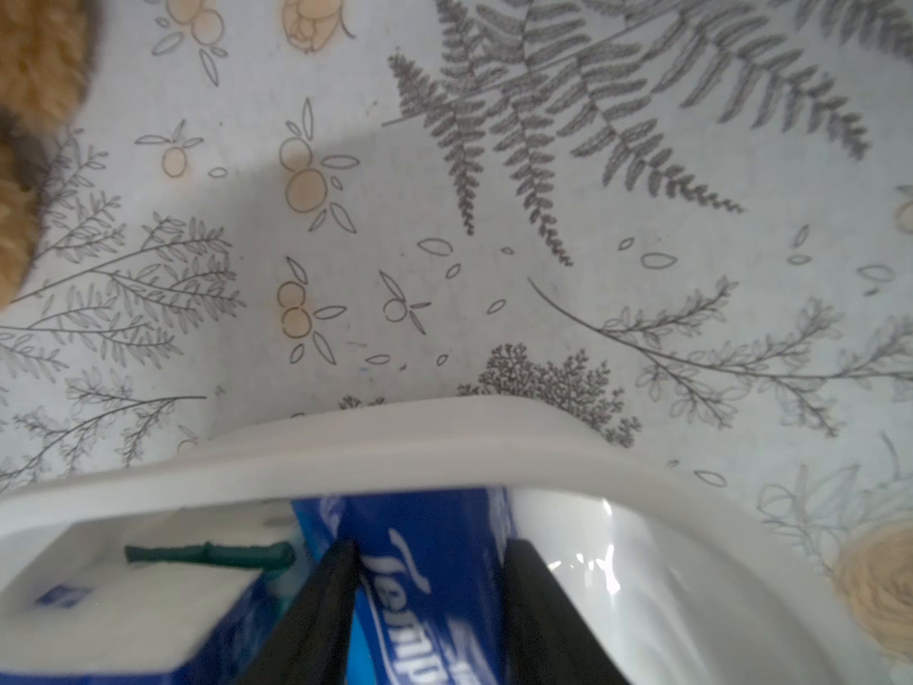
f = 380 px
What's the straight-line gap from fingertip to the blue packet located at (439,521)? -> 26 millimeters
